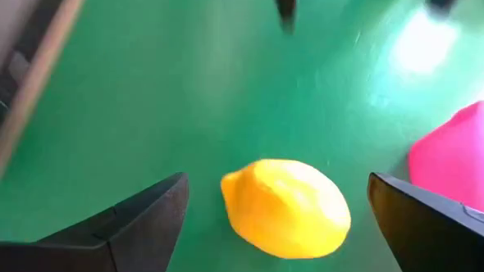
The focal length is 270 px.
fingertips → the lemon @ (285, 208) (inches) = 0.5
